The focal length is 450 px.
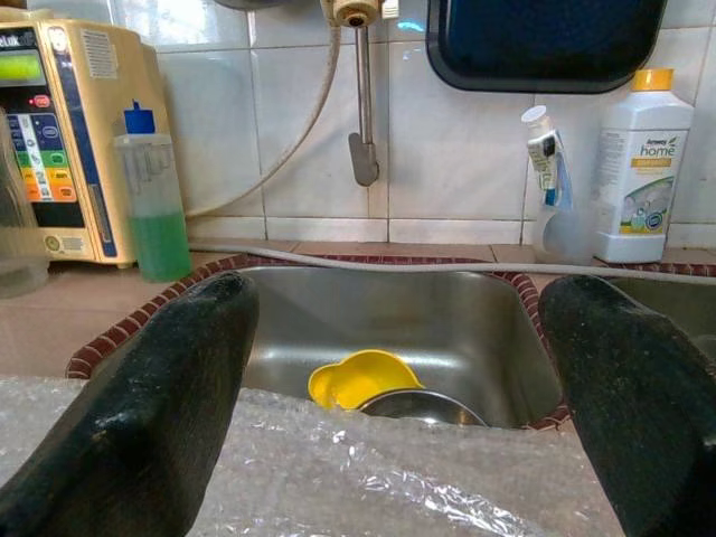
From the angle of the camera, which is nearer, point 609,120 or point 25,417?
point 25,417

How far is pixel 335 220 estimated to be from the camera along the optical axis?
674 mm

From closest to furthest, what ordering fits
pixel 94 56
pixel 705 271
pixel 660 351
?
pixel 660 351, pixel 94 56, pixel 705 271

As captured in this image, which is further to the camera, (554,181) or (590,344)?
(554,181)

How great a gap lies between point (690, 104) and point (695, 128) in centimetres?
3.0

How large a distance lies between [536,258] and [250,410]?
412 mm

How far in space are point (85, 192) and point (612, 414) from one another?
22.73 inches

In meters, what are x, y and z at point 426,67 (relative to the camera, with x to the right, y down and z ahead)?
(0.090, -0.257, 0.590)

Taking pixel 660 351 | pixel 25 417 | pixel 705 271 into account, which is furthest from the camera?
pixel 705 271

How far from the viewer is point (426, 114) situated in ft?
2.001

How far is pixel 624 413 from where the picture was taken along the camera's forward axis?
7.1 centimetres

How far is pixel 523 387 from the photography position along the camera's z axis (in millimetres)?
444

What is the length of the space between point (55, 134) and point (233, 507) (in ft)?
1.561

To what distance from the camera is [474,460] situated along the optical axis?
0.237m

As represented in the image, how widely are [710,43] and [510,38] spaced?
24.0 cm

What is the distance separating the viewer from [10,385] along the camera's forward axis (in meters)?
0.312

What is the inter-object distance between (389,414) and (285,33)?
1.651ft

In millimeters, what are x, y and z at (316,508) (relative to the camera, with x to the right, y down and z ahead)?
(-20, 114, 207)

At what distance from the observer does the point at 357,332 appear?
0.625 m

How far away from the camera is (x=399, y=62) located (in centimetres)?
59.2

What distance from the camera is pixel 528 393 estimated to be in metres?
0.427

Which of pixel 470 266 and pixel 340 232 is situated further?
pixel 340 232

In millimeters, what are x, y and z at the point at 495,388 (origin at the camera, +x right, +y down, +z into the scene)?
(161, 148, 528)
